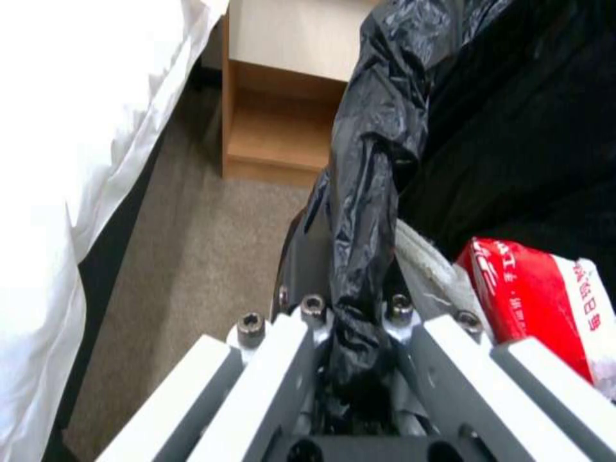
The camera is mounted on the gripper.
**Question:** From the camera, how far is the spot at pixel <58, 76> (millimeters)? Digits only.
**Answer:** 210

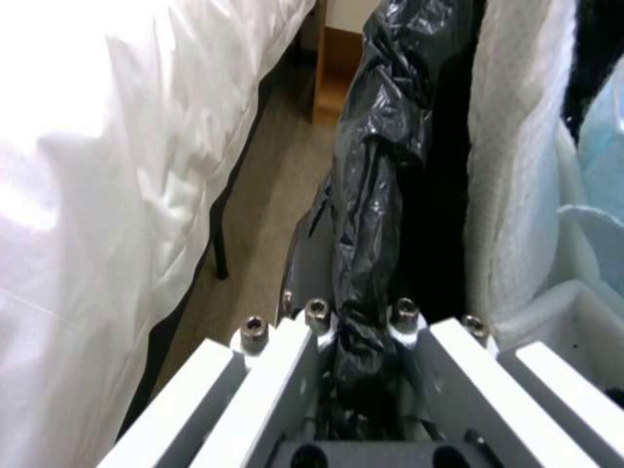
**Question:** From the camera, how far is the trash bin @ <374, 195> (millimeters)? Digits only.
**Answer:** 104

